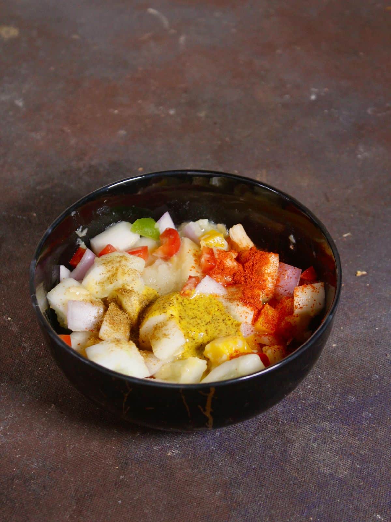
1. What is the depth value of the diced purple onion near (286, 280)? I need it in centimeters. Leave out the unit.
43.4
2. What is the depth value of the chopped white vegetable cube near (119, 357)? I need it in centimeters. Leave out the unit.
37.2
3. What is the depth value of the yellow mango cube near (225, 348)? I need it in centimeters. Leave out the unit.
38.3
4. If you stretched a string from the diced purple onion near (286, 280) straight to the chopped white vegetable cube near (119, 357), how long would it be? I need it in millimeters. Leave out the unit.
104
